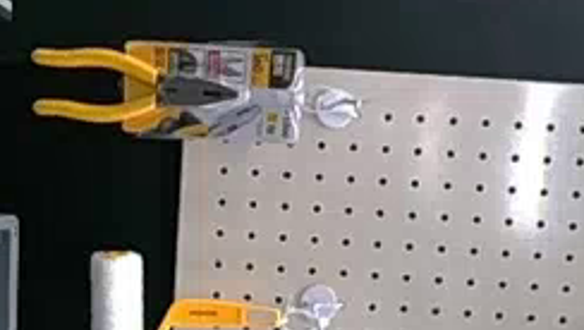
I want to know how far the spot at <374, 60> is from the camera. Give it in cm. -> 49.7 cm.
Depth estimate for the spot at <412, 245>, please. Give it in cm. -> 47.7 cm.
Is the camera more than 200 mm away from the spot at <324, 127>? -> Yes.
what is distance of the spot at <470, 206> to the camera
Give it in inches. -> 18.8 in.
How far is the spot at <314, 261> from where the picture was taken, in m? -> 0.475 m.
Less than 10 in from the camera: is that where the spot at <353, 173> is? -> No.
